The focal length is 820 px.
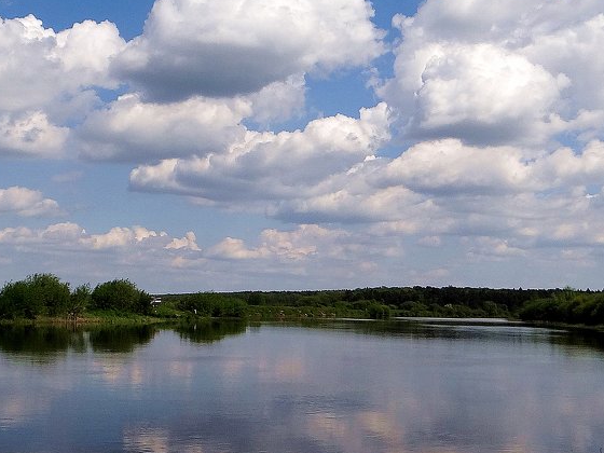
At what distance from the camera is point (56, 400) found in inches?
1142

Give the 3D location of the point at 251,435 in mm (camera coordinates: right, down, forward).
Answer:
(-1422, 5842, 22819)

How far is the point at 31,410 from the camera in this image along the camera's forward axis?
26.5 m

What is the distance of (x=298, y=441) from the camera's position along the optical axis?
2203cm

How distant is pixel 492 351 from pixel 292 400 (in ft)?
124

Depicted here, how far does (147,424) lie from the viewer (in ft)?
79.3

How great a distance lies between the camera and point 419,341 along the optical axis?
78.4 meters

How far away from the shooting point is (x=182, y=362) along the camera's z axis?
158 feet

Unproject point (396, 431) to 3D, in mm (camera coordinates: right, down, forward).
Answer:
(2724, 6023, 24227)

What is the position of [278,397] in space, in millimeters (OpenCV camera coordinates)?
(-937, 6678, 31914)

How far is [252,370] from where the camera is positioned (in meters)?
44.5

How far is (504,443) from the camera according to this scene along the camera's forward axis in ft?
76.0

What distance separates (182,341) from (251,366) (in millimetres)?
29345

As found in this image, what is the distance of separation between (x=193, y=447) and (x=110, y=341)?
54.9m

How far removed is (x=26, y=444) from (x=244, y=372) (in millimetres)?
23050

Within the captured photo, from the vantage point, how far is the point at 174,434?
22.6m
